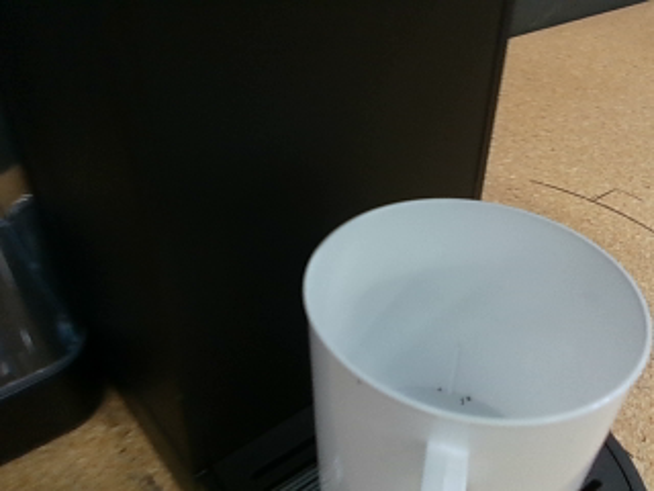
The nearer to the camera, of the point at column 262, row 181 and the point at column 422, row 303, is the point at column 262, row 181.
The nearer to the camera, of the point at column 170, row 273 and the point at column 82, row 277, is the point at column 170, row 273.
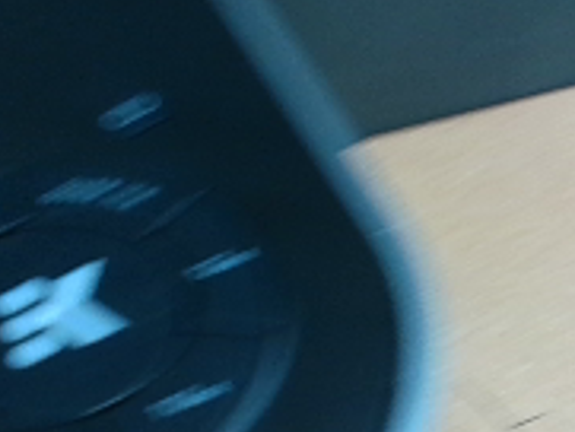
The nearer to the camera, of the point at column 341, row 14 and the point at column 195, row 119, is the point at column 195, row 119.
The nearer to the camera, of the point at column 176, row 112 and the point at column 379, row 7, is the point at column 176, row 112.
